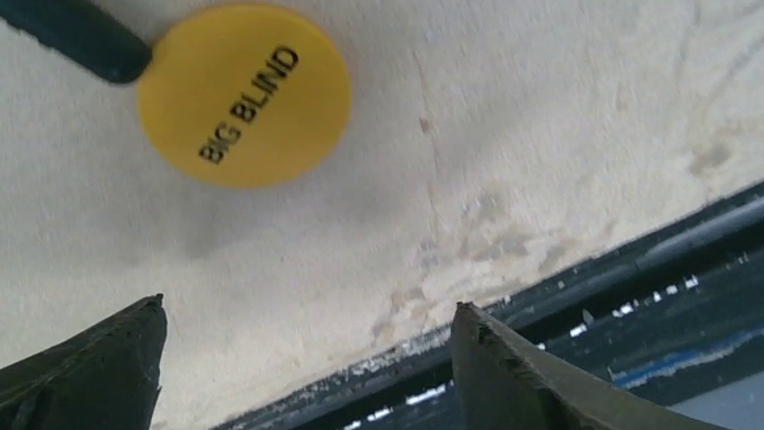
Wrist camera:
From the image, the width of the round yellow chip at (243, 85) is estimated at 4.6 cm.
